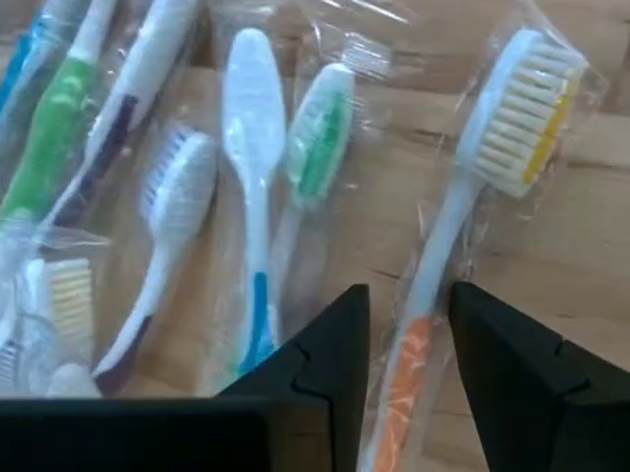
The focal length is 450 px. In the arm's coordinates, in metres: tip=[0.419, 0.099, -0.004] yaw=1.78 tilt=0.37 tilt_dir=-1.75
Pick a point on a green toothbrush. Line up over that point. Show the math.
Green toothbrush: pixel (55, 130)
Spot straight below the gripper: (419, 297)
Gap right in the image ≈ -0.105 m
Gap up in the image ≈ 0.040 m
Image right, in the arm's axes = (cos(yaw), sin(yaw)) = (cos(1.78), sin(1.78)) = (-0.208, 0.978)
Image up, in the arm's axes = (-sin(yaw), cos(yaw)) = (-0.978, -0.208)
Move = gap right × image right + gap up × image up = -0.105 × (-0.208, 0.978) + 0.040 × (-0.978, -0.208) = (-0.017, -0.111) m
Goal = tip + move = (0.419, 0.099) + (-0.017, -0.111) = (0.402, -0.012) m
Distance to move = √((-0.017)² + (-0.111)²) = 0.112 m
Lined up before moving (within 0.02 m)? 0.112 ≥ 0.02, so no
